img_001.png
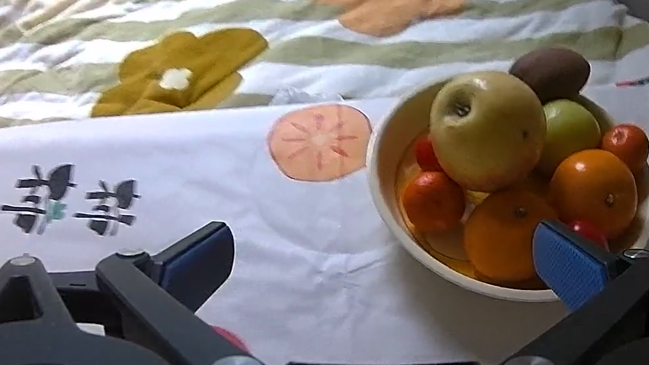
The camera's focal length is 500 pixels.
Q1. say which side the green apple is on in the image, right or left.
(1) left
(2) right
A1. 2

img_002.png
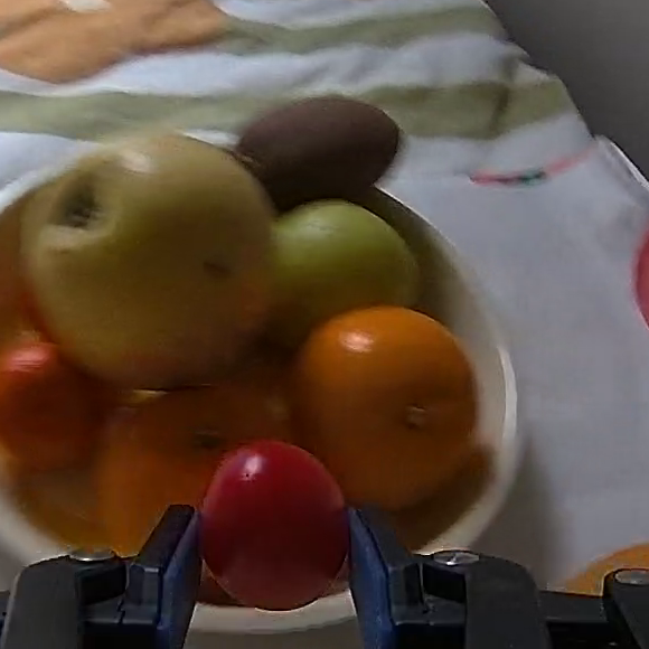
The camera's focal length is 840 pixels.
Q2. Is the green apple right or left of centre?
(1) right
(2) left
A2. 2

